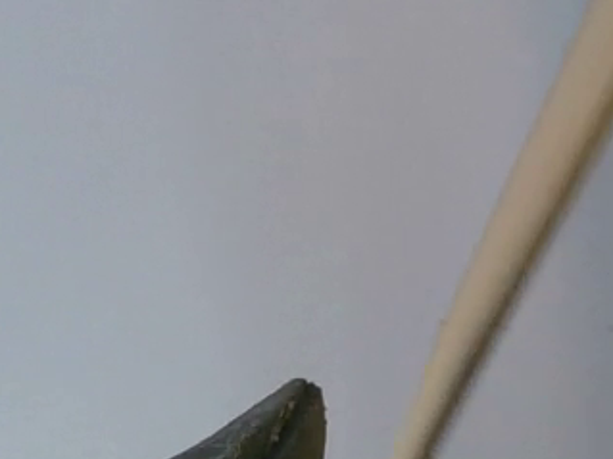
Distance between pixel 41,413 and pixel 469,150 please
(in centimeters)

32.0 centimetres

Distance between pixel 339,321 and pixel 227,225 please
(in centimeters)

9.5 centimetres

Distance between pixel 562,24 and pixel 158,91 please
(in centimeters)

28.6 centimetres

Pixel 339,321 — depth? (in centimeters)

56.5 centimetres

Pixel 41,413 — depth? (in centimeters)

53.7 centimetres

